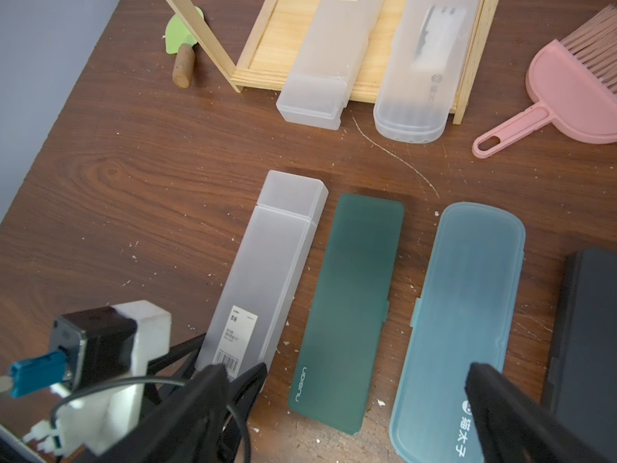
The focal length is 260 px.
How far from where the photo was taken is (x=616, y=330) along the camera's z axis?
6.89 inches

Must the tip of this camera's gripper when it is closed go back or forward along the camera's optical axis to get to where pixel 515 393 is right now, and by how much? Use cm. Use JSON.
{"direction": "back", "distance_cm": 2.5}

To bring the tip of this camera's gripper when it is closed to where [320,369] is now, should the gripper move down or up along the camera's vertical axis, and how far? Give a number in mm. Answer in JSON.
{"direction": "down", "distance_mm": 67}

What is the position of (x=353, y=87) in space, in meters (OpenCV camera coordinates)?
(0.056, -0.164, 0.313)

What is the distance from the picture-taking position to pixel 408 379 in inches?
8.61

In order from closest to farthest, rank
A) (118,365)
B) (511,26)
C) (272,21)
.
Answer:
(118,365)
(511,26)
(272,21)

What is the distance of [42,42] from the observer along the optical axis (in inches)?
21.19

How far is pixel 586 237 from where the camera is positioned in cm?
21.4

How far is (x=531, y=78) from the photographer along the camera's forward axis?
26.0 centimetres

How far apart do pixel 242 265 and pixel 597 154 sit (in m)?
0.38

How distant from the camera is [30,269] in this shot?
44.0 cm

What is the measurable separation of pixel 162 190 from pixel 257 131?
0.16 metres

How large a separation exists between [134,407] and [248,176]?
251mm

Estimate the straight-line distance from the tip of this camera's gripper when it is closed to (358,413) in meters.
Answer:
0.16

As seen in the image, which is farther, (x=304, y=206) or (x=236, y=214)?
(x=236, y=214)

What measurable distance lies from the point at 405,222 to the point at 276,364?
197mm

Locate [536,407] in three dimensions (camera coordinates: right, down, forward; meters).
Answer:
(0.063, 0.045, 0.065)

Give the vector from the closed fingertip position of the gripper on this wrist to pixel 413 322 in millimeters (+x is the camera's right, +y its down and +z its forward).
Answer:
(87, 27, 136)

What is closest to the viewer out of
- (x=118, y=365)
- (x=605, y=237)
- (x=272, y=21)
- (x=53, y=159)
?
(x=118, y=365)

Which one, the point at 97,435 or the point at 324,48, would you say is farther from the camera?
the point at 324,48

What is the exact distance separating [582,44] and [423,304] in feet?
1.04

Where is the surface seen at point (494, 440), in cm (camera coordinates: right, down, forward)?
(5.7, 6.0, 7.4)

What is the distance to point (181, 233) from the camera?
1.200 feet

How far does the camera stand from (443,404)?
0.20 metres

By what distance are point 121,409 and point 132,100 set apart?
481 mm

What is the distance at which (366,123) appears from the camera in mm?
322

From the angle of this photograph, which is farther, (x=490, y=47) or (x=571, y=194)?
(x=490, y=47)
